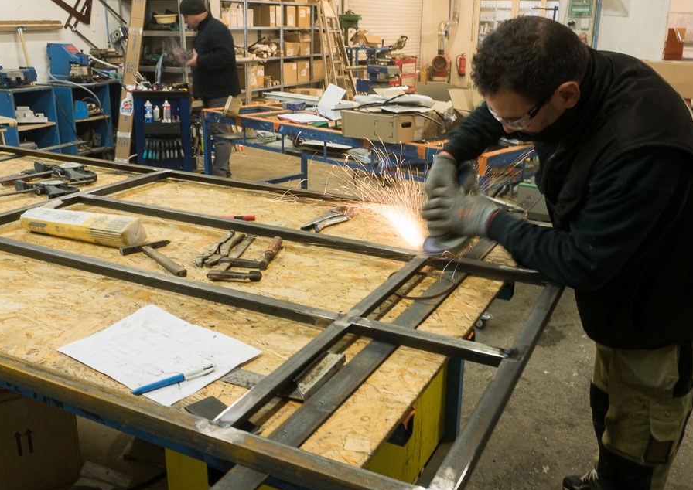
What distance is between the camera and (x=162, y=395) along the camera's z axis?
130cm

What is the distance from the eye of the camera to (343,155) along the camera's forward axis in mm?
4795

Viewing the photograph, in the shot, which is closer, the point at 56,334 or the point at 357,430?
the point at 357,430

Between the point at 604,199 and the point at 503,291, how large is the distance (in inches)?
22.4

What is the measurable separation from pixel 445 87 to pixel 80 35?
16.6ft

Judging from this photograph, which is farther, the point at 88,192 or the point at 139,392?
the point at 88,192

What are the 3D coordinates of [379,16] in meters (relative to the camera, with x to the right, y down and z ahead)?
(0.71, -4.95, 13.16)

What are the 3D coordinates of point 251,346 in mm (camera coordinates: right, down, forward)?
(-233, 250, 1501)

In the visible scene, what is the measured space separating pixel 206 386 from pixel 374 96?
384cm

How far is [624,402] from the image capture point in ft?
5.81

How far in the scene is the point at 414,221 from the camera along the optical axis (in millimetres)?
2276

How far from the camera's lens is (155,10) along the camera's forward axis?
26.5 feet

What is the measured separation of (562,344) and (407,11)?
1203 cm

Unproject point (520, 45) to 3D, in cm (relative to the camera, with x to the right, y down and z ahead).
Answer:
(39, -45, 137)

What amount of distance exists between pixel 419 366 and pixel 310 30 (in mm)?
9977

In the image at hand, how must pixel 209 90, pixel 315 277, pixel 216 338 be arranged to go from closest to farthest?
pixel 216 338
pixel 315 277
pixel 209 90

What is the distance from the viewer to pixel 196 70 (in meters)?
6.44

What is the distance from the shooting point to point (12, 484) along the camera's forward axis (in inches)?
93.8

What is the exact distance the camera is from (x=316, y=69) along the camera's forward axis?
425 inches

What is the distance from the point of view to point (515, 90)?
1405mm

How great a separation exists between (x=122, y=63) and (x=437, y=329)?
24.5 feet

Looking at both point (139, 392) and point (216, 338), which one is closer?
point (139, 392)

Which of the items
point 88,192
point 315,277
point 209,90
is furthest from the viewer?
point 209,90
